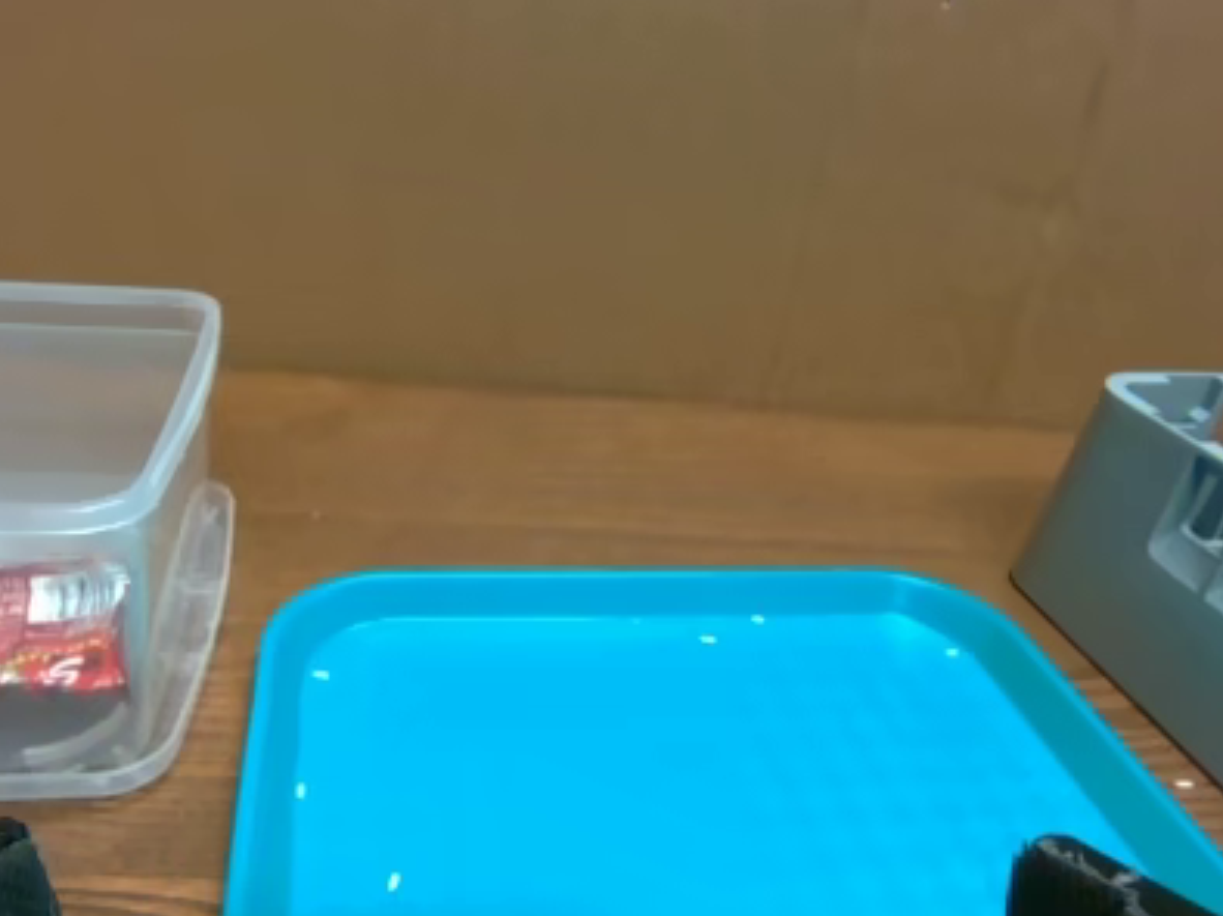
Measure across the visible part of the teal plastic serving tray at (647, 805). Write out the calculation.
True span ≈ 30.0 cm
Opposite edges: (237, 822), (1190, 822)
Span in the image = 1190 − 237 = 953 px
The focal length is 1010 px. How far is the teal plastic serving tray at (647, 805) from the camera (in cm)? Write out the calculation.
Depth = focal length × true span ÷ span in the image = 1010 × 30.0 ÷ 953 = 31.8 cm
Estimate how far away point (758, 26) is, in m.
0.523
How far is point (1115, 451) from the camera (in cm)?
42.1
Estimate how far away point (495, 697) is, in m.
0.367
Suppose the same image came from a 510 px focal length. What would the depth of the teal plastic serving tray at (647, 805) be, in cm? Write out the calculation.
Depth = focal length × true span ÷ span in the image = 510 × 30.0 ÷ 953 = 16.1 cm
